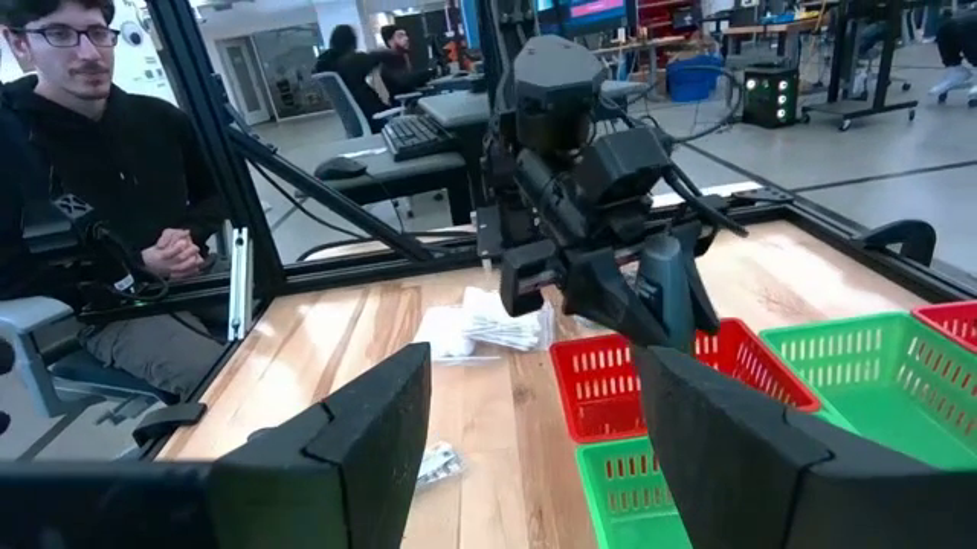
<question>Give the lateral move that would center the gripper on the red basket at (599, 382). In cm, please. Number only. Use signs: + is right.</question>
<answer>+7.9</answer>
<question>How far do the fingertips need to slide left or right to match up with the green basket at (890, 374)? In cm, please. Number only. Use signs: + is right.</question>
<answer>+29.4</answer>
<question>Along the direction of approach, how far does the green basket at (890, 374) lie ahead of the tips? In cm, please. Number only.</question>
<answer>22.8</answer>
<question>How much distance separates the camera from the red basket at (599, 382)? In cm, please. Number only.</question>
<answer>40.8</answer>
